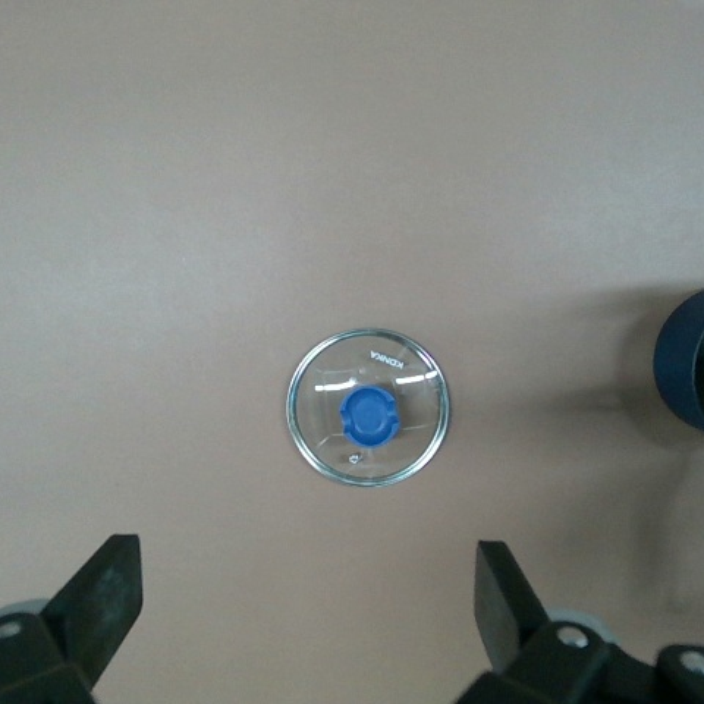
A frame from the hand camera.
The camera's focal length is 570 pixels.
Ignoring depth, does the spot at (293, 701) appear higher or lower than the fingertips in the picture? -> In the picture, the spot at (293, 701) appears lower than the fingertips.
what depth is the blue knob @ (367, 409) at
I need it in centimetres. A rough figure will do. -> Close to 56 cm.
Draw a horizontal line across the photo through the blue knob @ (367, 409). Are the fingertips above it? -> No.
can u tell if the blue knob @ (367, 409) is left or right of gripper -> I'd say right.
